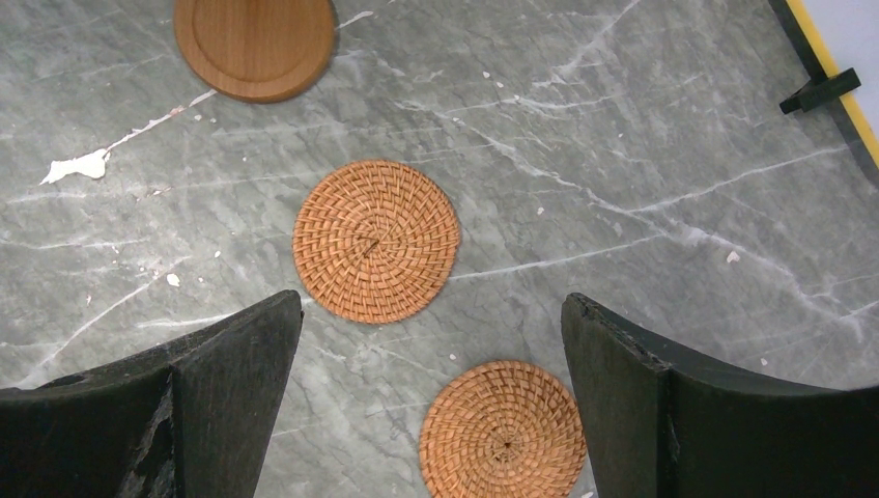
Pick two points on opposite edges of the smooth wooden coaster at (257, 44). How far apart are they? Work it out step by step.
True size: about 8.5 cm
Edges: (181, 51), (332, 51)
Size in the image = 332 - 181 = 151 px
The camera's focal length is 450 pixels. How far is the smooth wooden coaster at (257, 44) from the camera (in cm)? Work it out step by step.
Depth = focal length * true size / size in the image = 450 * 8.5 / 151 = 25.3 cm
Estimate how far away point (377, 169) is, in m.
0.271
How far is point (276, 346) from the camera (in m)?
0.130
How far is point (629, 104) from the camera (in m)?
0.299
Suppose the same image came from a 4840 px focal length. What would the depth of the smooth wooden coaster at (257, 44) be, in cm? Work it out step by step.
Depth = focal length * true size / size in the image = 4840 * 8.5 / 151 = 272.5 cm
